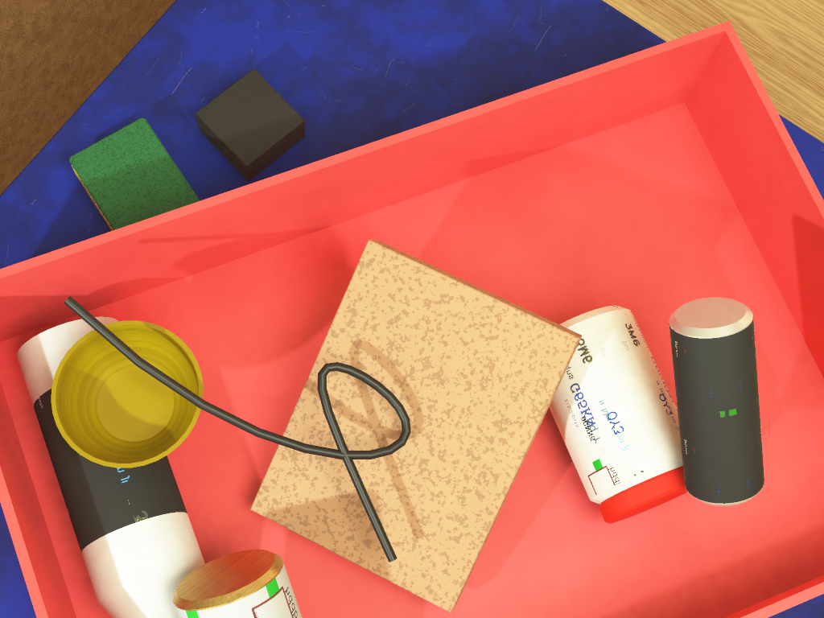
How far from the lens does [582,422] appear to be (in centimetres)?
93.2

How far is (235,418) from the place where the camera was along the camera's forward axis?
0.871m

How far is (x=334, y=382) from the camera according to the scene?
3.035ft

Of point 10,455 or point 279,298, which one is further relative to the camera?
point 279,298

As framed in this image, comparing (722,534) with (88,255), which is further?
(722,534)

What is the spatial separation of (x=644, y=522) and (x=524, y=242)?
9.29 inches

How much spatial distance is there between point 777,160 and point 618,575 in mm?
327

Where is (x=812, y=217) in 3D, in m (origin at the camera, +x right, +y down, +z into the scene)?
(0.289, -0.066, 0.954)

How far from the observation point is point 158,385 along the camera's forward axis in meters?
0.908

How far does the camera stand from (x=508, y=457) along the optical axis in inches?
35.50

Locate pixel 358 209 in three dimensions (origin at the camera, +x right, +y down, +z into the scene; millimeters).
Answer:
(-42, -77, 1028)

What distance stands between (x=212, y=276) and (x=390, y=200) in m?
0.151

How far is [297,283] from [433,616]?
0.272 metres

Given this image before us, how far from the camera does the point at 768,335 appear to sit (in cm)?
103.3

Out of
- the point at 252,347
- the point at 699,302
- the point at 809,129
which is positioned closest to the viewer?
the point at 699,302

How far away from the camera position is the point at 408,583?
0.921 meters

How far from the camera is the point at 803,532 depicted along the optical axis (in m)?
0.987
